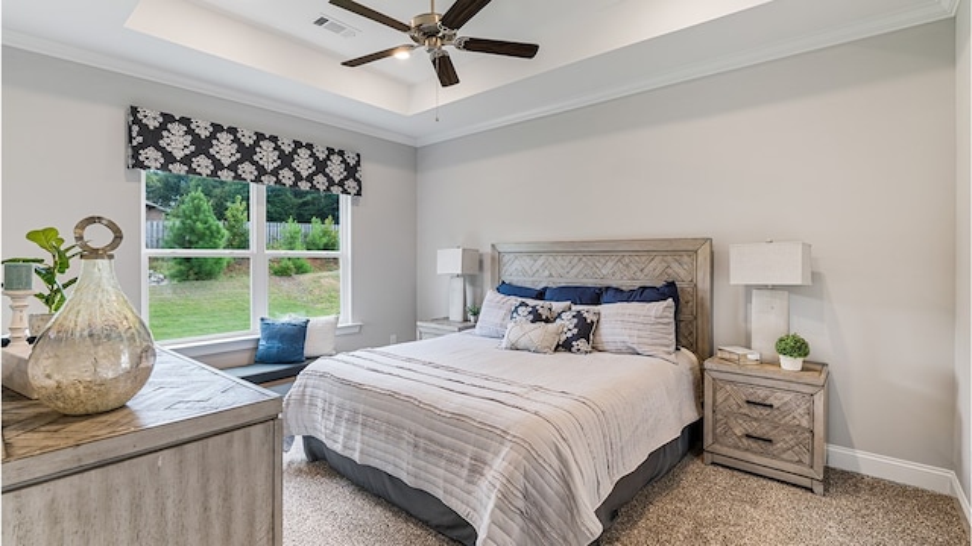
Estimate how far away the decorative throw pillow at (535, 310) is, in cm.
360.5
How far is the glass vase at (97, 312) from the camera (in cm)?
95.5
